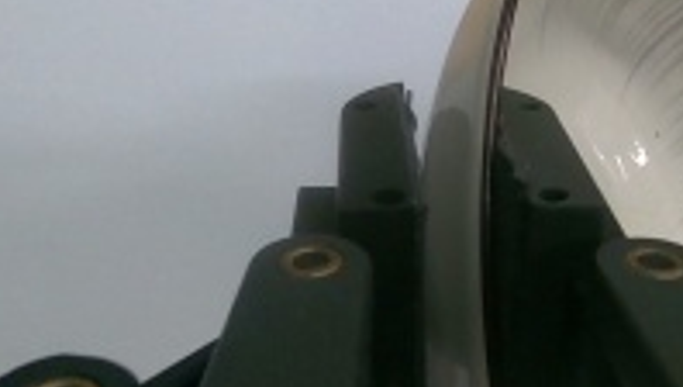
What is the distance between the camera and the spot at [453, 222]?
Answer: I'd estimate 9.2 cm.
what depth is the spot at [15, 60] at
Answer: Roughly 28.9 cm from the viewpoint.
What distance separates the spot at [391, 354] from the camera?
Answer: The spot at [391, 354] sits about 8.9 cm away.
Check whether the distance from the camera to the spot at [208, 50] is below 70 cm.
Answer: yes
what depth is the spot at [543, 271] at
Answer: It's roughly 8.4 cm from the lens.
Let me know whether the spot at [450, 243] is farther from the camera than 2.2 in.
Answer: yes
